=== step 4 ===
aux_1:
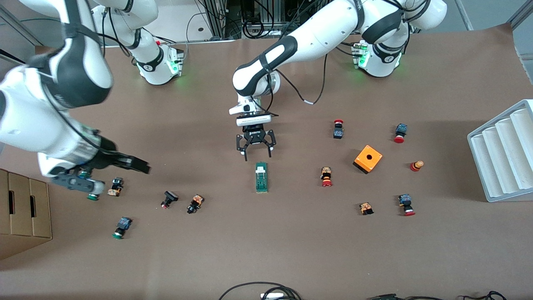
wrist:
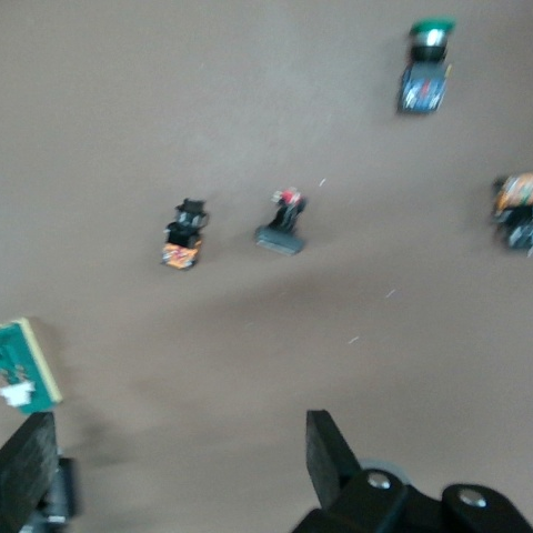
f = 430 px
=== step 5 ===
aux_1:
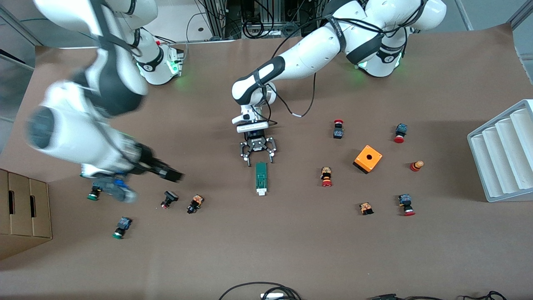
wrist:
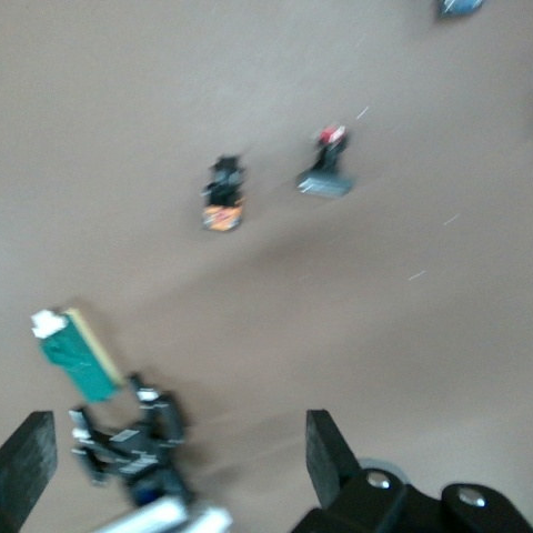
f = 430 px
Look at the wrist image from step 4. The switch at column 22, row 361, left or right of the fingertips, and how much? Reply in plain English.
Should be 213 mm left.
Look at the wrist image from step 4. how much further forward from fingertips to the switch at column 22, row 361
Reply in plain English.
350 mm.
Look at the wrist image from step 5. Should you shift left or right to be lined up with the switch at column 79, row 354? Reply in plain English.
That's left.
